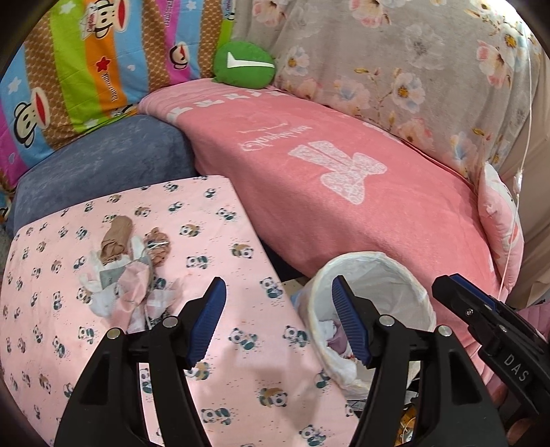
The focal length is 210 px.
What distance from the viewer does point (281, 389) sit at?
8.07 inches

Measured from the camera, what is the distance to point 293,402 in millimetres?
194

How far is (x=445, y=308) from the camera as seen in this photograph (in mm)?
315

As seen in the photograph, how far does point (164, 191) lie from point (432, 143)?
0.992 m

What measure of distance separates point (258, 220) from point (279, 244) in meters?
0.084

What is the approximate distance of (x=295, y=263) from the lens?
53.1 centimetres

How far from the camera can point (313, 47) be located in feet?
2.424

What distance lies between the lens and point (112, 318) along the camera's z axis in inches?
7.15

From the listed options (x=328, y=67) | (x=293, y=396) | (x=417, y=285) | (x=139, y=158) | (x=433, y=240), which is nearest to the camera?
(x=293, y=396)

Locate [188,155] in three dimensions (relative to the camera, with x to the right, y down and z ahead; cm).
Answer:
(-33.1, -25.3, 68.8)

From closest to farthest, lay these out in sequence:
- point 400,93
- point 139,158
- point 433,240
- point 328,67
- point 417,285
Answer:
point 417,285, point 433,240, point 139,158, point 400,93, point 328,67

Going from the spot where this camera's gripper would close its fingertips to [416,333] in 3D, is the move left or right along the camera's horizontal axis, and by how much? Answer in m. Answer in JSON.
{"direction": "right", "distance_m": 0.060}

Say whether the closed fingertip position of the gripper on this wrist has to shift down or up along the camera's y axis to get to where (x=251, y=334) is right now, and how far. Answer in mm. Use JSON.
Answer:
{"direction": "down", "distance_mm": 108}

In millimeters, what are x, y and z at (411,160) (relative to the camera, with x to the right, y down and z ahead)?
(499, -247, 661)

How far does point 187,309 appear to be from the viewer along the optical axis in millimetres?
85

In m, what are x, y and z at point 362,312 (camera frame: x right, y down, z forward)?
(0.037, 0.039, 0.084)

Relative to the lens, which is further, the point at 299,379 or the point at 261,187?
the point at 261,187

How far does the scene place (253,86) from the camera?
3.157 feet

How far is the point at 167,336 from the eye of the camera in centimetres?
6.5

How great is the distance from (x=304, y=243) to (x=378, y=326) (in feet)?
1.359

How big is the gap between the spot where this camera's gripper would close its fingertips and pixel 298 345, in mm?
174

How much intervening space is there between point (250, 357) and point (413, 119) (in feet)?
3.239

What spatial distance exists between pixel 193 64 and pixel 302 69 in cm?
55.8

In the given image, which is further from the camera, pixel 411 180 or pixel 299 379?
pixel 411 180

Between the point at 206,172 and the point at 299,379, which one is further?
the point at 206,172

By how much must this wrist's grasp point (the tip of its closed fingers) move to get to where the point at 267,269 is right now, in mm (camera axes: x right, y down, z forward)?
(-19, 34, 195)

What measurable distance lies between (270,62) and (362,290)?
3.882 ft
